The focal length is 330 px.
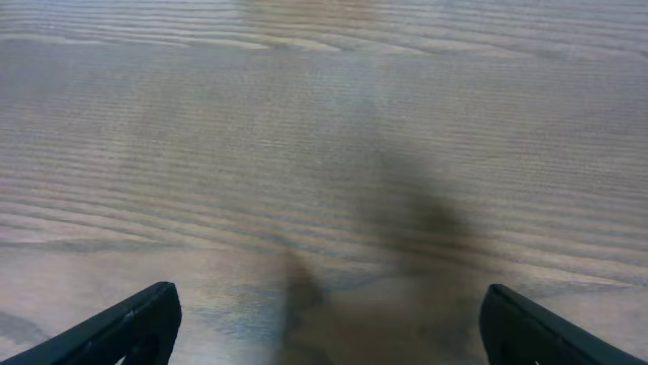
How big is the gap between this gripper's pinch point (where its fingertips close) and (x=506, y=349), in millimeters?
49

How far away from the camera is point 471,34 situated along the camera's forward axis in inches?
10.98

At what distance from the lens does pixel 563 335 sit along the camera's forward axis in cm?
6.4

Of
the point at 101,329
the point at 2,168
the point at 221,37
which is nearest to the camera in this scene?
the point at 101,329

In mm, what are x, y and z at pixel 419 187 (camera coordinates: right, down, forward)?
(58, 2, 206)

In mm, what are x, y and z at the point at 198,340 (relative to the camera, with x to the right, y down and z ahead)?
(-65, 80, 167)

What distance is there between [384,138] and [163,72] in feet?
0.632

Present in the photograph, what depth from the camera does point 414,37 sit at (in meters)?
0.281

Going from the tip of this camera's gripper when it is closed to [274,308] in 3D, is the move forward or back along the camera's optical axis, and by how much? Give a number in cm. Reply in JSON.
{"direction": "forward", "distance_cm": 7.8}

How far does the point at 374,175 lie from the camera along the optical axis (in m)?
0.212

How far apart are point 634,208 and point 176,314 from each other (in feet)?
0.809

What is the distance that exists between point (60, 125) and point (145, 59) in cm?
8.6

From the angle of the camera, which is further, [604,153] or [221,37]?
[221,37]

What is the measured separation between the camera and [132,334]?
7.4cm

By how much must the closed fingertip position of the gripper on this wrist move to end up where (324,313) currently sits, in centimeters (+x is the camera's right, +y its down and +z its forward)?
(0.0, 3.4, 7.6)

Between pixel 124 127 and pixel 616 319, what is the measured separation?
327 millimetres

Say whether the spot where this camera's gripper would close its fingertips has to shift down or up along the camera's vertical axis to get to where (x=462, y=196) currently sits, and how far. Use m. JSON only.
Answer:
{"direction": "up", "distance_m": 0.026}

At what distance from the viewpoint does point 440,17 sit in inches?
11.50

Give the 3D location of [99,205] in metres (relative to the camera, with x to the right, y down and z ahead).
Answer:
(-0.148, 0.014, 0.212)

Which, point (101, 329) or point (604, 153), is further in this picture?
point (604, 153)

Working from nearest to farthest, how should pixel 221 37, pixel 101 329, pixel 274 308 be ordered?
1. pixel 101 329
2. pixel 274 308
3. pixel 221 37

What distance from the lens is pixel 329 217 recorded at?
19.9 centimetres

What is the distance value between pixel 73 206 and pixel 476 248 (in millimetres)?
252

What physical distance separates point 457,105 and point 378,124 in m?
0.061

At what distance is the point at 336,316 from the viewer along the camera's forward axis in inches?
6.69

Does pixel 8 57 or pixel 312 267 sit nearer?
pixel 312 267

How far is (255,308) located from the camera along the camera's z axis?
0.174 m
